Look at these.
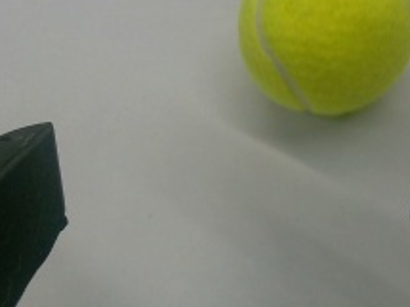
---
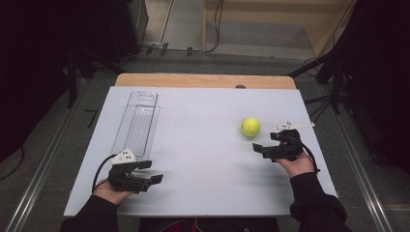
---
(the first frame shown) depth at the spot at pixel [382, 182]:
160mm
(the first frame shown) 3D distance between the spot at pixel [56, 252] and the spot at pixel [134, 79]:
91mm
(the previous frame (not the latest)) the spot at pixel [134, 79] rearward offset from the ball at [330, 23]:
81mm
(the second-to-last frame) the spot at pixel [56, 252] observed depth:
174mm
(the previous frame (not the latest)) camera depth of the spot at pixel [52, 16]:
245mm
